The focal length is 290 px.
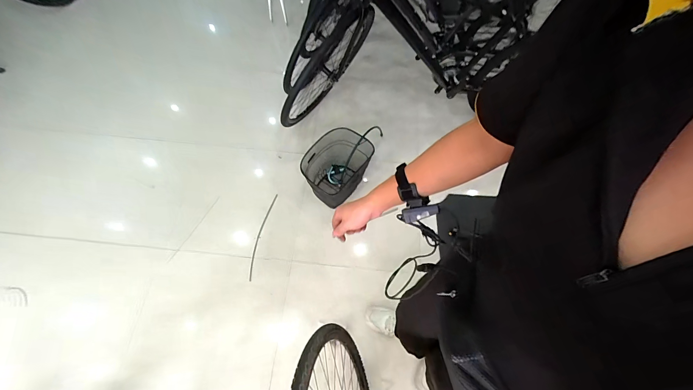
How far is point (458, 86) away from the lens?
1.49 meters

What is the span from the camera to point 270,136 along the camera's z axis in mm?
1597

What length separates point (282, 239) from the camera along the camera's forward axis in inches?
55.43

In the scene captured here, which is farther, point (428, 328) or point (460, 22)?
point (460, 22)

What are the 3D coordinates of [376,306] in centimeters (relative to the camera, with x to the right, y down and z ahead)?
(13.0, 48.8, 128.4)

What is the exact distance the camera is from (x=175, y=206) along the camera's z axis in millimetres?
1423

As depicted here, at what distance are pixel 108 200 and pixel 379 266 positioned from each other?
2.05 meters

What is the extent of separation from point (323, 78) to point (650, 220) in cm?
143.0

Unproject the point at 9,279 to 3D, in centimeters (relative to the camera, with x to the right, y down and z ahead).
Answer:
(-166.3, 41.6, 144.3)

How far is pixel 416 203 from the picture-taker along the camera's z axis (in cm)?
55.1

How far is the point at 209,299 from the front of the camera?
129.6 cm

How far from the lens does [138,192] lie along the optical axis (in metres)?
1.64

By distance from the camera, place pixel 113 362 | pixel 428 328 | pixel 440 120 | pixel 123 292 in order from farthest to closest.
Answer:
pixel 440 120, pixel 123 292, pixel 113 362, pixel 428 328

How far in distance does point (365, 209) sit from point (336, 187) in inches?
37.25

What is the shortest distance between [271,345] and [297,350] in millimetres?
113

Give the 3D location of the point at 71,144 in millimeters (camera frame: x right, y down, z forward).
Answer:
(-1729, -320, 1836)

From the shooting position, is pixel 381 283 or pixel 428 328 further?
pixel 381 283

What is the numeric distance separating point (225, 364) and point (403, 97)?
1688 mm

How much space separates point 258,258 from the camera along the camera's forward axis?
1366mm

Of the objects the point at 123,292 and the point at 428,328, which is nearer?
the point at 428,328

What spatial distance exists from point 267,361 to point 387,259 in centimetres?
66.5

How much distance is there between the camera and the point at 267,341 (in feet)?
4.08

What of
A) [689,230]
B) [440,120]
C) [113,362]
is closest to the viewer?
[689,230]
